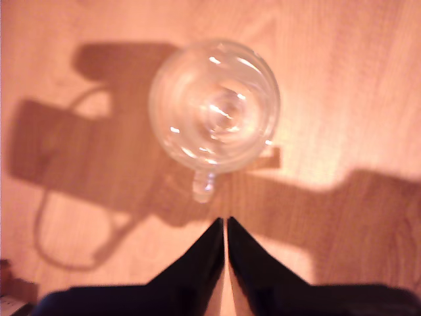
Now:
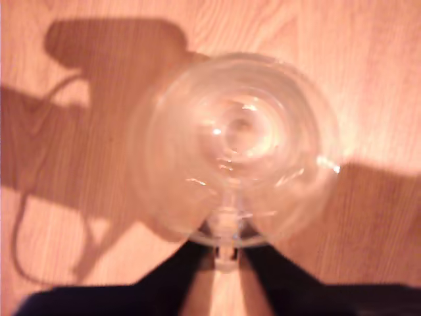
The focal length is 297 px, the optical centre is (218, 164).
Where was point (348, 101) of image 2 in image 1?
[315, 87]
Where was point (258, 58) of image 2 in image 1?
[243, 50]
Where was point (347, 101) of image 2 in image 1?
[314, 87]
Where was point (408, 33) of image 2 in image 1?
[364, 35]
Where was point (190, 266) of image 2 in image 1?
on the gripper
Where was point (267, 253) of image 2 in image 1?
on the gripper
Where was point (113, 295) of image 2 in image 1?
on the gripper
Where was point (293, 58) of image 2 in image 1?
[271, 51]
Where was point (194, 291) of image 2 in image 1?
on the gripper
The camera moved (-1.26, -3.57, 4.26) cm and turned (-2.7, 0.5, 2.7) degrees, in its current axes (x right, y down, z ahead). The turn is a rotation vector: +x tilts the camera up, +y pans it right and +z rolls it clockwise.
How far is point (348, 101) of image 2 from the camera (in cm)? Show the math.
Same point in image 1: (315, 87)
Lens distortion: small
Corrected for the turn = (315, 87) rotated by (2.7, -0.5, -2.7) degrees = (309, 68)
Parallax in x = 309 − 348 = -39 px
Pixels from centre = 309 − 218 = 91 px
Depth = (focal length × move right − pixels from centre × move ahead) ÷ parallax = (297 × (-1.26) − 91 × 4.26) ÷ (-39) = (-374.22 − 387.66) ÷ (-39) = -761.88 ÷ (-39) = 19.5 cm
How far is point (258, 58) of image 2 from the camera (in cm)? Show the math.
Same point in image 1: (243, 50)
Lens distortion: small
Corrected for the turn = (243, 50) rotated by (2.7, -0.5, -2.7) degrees = (235, 33)
Parallax in y = 33 − 58 = -25 px
Pixels from centre = 33 − 164 = -131 px
Depth = (focal length × move down − pixels from centre × move ahead) ÷ parallax = (297 × (-3.57) − (-131) × 4.26) ÷ (-25) = (-1060.29 − (-558.06)) ÷ (-25) = -502.23 ÷ (-25) = 20.1 cm
